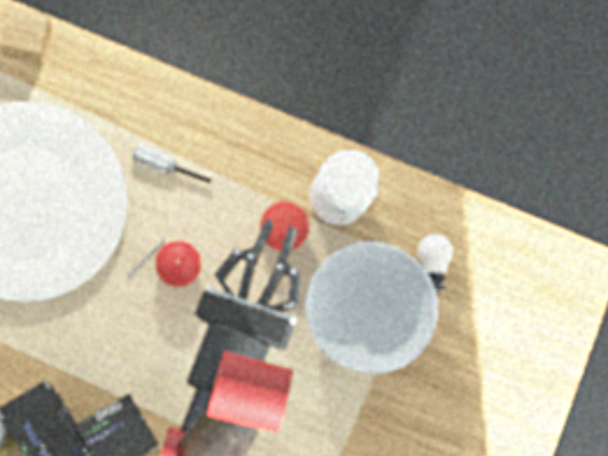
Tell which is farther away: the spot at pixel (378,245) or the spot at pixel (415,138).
The spot at pixel (415,138)
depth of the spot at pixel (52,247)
5 ft
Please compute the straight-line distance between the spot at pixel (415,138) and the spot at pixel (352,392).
3 ft
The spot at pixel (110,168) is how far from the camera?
5 ft
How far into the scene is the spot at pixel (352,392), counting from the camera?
5 ft
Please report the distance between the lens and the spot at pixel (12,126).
5 ft
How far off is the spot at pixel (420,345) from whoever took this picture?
5 ft
